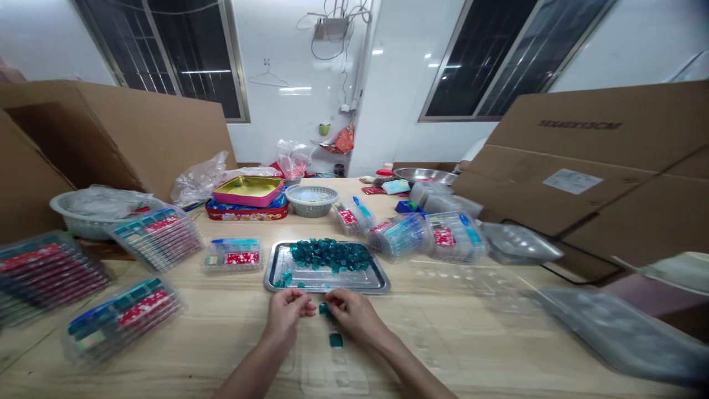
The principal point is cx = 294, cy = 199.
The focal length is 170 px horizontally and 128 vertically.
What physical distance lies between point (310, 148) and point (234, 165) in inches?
23.07

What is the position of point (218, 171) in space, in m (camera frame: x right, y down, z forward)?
(-0.339, -0.162, 0.767)

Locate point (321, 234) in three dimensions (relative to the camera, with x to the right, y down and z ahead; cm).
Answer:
(9.8, 17.4, 64.5)

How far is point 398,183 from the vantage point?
0.950 meters

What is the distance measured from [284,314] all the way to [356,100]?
6.506 feet

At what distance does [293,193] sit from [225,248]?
42.0cm

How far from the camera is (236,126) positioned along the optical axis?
6.417ft

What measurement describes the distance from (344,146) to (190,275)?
1.769m

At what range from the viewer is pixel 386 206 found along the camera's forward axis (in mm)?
851

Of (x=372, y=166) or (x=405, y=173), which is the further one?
(x=372, y=166)

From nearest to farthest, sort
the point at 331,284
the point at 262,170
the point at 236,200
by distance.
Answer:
the point at 331,284 < the point at 236,200 < the point at 262,170

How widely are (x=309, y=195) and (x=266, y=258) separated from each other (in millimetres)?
405

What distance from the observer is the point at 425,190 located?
788 mm

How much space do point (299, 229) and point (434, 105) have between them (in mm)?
2512

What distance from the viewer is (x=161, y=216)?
46.5 centimetres

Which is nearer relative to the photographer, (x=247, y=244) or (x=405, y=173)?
(x=247, y=244)

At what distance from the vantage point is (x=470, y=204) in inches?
24.89

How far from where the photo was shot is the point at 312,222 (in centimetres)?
71.6

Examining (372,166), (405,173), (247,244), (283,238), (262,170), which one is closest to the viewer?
(247,244)

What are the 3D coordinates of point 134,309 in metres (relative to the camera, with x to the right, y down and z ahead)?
(-0.306, 0.277, 0.327)

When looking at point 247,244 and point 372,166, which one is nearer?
point 247,244

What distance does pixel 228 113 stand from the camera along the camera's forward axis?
1924 mm

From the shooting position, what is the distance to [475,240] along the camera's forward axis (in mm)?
453
